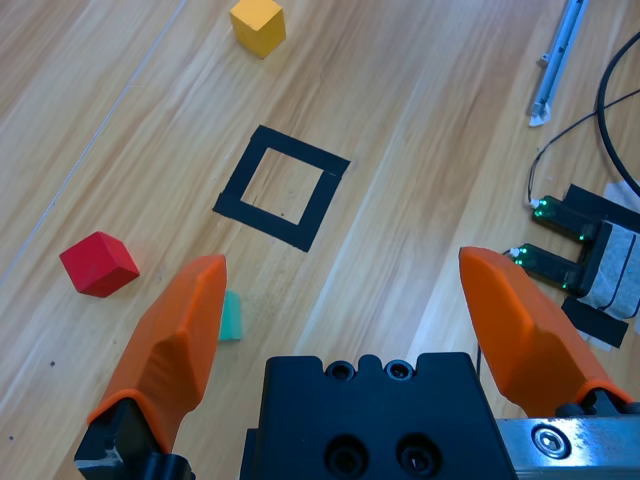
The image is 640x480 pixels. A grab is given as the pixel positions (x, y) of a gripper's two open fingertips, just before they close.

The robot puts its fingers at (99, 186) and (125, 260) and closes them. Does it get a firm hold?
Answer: No

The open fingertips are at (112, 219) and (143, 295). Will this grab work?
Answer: Yes

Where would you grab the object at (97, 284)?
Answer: [[94, 308], [107, 229]]

